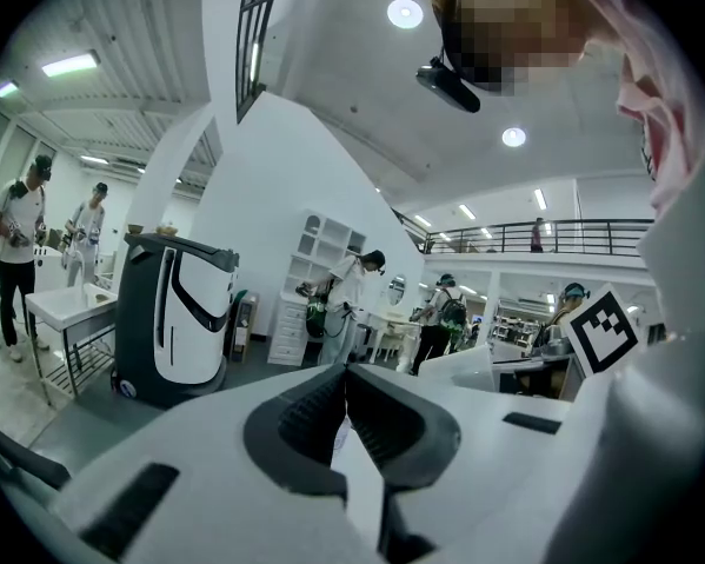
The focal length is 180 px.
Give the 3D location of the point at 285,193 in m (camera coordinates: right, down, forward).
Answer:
(-0.883, -1.175, 2.098)

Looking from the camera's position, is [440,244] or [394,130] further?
[440,244]

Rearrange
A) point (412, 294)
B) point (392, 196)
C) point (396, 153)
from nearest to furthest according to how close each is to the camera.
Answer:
point (412, 294), point (396, 153), point (392, 196)

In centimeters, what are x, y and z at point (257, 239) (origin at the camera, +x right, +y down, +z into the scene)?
(-118.9, -53.0, 200.2)

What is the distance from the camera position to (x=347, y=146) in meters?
5.297

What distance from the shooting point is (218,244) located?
5.870 feet

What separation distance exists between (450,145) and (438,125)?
0.815m

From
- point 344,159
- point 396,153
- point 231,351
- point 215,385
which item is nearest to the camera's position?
point 215,385

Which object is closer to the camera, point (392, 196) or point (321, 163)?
point (321, 163)

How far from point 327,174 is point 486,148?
16.899ft

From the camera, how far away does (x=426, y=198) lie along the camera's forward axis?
6213 millimetres

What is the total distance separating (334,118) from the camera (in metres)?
4.331

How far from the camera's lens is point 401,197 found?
6877 mm

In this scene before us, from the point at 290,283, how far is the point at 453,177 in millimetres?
6577

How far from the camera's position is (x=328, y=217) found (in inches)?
88.68

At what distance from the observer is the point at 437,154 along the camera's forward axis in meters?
4.807

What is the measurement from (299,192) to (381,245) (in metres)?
1.549

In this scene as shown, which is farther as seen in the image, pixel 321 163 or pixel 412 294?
pixel 412 294

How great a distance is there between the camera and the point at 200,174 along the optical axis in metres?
2.416

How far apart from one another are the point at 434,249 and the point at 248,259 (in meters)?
6.247

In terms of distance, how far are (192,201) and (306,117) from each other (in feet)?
11.415

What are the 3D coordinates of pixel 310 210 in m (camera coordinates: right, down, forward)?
(-0.538, -0.923, 2.126)

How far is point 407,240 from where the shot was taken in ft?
10.719
